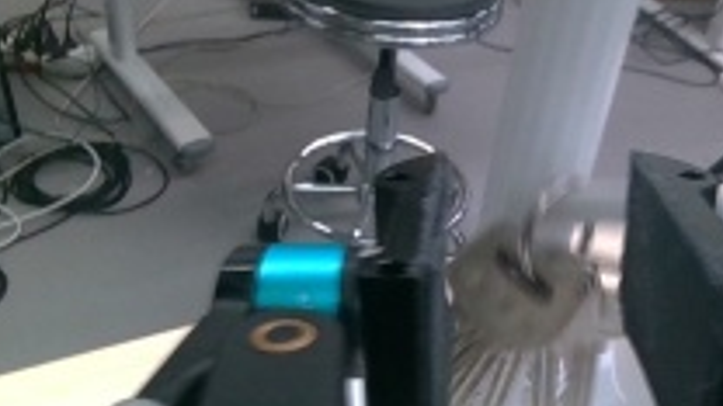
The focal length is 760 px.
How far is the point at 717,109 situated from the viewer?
6.621 ft

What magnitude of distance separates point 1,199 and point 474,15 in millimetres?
927

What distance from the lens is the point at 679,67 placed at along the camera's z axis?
86.25 inches

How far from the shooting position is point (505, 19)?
230.9cm

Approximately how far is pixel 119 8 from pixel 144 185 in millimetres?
420

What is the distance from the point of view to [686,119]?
6.422 feet

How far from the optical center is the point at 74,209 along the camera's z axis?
1437 millimetres

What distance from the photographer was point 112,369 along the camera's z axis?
35.9 centimetres

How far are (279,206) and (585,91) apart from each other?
1345 mm

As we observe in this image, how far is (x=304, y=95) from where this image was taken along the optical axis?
1.826 m

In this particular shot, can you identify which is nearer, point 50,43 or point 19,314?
point 19,314

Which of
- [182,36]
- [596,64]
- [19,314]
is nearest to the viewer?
[596,64]

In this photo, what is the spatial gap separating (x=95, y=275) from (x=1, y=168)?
13.68 inches

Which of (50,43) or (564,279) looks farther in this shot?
(50,43)

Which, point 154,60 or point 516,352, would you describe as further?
point 154,60

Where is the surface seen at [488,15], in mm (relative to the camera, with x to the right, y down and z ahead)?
(177, -258, 1029)

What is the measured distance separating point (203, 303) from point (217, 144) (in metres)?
0.464

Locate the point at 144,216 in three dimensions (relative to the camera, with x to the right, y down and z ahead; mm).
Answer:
(-384, 26, 1437)

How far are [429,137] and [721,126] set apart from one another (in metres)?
0.838

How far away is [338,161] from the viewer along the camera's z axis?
151.3 centimetres

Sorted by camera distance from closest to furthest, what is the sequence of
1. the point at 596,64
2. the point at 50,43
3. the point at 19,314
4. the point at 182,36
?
the point at 596,64 → the point at 19,314 → the point at 50,43 → the point at 182,36

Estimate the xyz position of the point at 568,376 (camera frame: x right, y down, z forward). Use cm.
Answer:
(4.2, 3.5, 14.7)

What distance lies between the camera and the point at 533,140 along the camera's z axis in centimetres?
14.0
